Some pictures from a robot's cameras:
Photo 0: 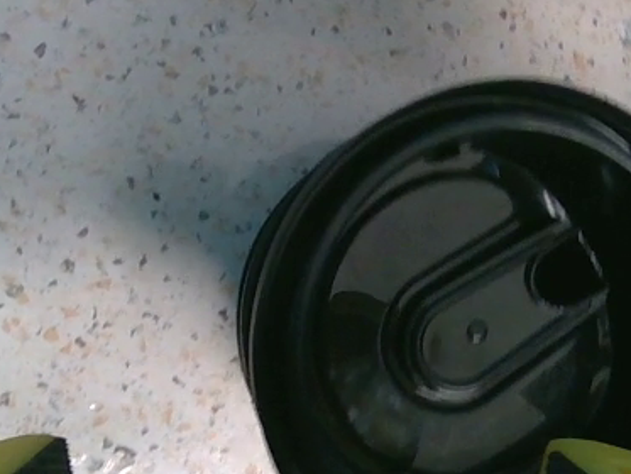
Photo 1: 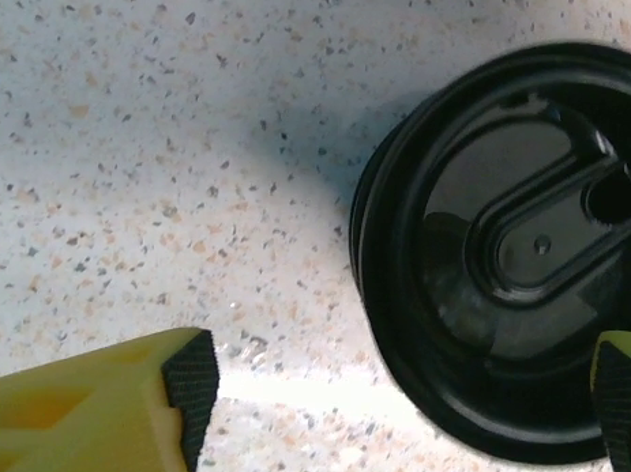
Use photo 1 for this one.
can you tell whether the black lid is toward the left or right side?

Right

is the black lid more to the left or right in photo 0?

Right

